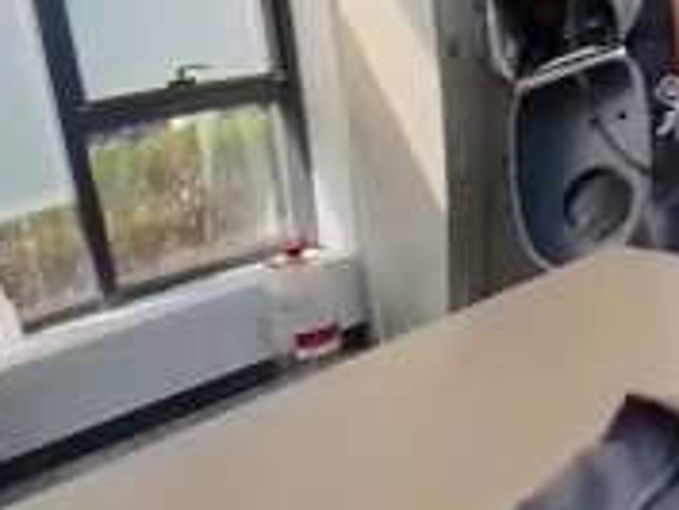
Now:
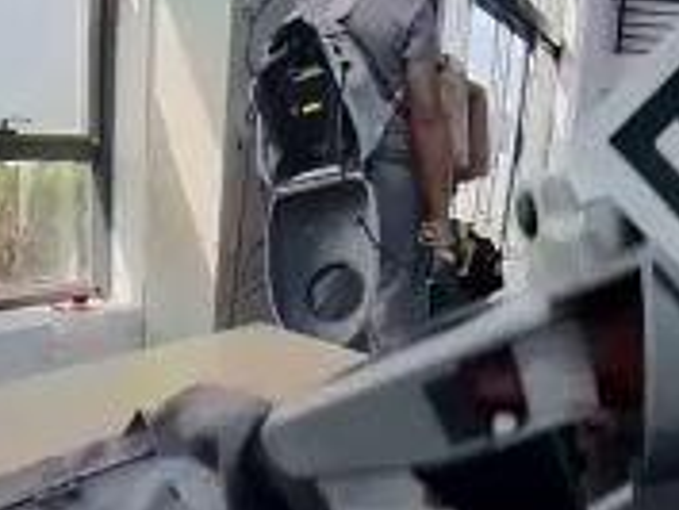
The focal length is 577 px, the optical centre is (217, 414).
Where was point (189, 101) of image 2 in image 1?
[385, 10]
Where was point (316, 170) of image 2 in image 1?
[566, 55]
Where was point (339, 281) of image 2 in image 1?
[604, 192]
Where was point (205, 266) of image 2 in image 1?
[431, 195]
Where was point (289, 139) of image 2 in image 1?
[528, 24]
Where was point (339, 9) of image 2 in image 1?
out of view
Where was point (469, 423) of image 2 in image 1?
moved
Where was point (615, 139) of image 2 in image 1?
moved
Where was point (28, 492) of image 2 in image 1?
out of view
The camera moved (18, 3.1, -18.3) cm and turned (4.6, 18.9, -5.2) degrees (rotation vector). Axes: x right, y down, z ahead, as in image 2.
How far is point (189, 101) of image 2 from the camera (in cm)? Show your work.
Match in image 1: (385, 10)
Lens distortion: too large to triangulate
Depth by eye ~ 195.6 cm
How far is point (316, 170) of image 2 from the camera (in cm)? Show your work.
Match in image 1: (566, 55)
Lens distortion: too large to triangulate
Depth by eye ~ 139.6 cm
